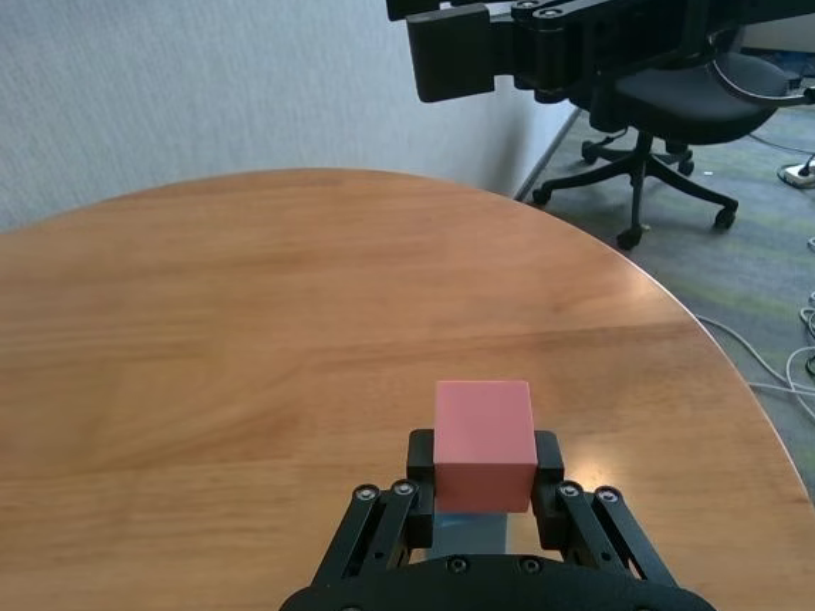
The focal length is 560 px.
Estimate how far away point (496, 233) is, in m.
0.415
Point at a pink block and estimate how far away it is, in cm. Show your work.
Location: (484, 455)
Endpoints: (484, 381), (484, 512)
Span in pixels = 512 − 381 = 131 px
Actual span ≈ 3.9 cm
Depth = focal length × actual span / span in pixels = 560 × 3.9 / 131 = 16.7 cm
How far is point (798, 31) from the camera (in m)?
2.619
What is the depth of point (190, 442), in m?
0.282
